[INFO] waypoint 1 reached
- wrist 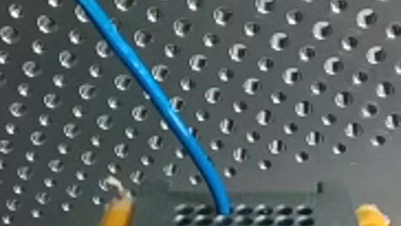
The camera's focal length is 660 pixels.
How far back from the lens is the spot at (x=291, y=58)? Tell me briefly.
30.8 centimetres, roughly.

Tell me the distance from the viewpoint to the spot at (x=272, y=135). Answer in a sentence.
It's roughly 33.7 centimetres from the lens.

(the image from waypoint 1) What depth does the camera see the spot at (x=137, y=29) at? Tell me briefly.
Around 30.9 centimetres.

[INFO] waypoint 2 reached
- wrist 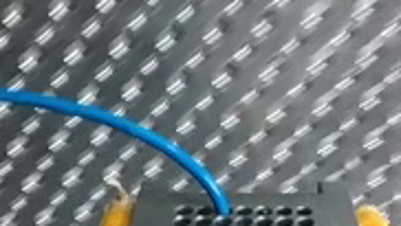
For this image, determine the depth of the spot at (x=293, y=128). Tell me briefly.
Estimated at 28.7 centimetres.

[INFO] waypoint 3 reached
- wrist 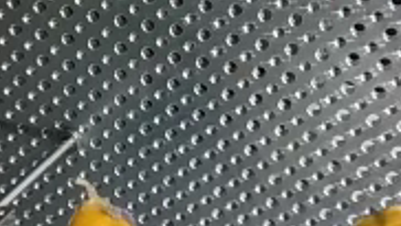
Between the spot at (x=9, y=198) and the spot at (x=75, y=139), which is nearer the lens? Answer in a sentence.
It looks like the spot at (x=9, y=198) is nearer.

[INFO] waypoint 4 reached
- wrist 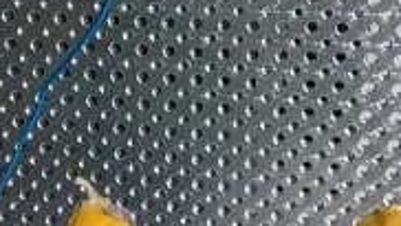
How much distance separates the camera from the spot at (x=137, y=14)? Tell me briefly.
Approximately 46.9 centimetres.

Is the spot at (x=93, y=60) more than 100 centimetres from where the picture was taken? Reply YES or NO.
NO

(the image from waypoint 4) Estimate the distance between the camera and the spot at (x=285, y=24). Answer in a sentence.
It's about 44.9 centimetres away.

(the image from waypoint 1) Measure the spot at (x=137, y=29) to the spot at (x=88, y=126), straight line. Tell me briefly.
6.6 centimetres or so.

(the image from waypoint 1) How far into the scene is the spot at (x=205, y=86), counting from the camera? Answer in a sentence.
The spot at (x=205, y=86) sits about 32.4 centimetres away.

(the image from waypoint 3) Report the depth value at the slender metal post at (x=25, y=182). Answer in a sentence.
The slender metal post at (x=25, y=182) sits about 44.7 centimetres away.

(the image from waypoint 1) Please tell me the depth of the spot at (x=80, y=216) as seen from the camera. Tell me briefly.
Depth: 39.1 centimetres.

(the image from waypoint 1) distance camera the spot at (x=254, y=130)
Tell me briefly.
Roughly 33.7 centimetres.

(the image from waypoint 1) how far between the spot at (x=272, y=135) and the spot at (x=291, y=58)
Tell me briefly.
4.8 centimetres or so.

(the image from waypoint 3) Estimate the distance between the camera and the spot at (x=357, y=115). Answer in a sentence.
The spot at (x=357, y=115) sits about 43.5 centimetres away.

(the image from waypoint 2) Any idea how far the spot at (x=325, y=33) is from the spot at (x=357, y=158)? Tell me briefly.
Straight line: 6.3 centimetres.

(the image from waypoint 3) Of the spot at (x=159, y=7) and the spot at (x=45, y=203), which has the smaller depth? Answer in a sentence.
The spot at (x=159, y=7) is closest.

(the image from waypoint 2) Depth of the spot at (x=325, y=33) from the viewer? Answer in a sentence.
The camera is 26.5 centimetres from the spot at (x=325, y=33).

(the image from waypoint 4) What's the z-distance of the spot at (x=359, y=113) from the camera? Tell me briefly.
45.1 centimetres from the camera.

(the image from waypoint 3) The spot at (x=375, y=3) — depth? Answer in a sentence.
It's about 40.3 centimetres away.

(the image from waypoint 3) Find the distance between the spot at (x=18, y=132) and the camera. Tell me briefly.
Roughly 52.4 centimetres from the viewpoint.

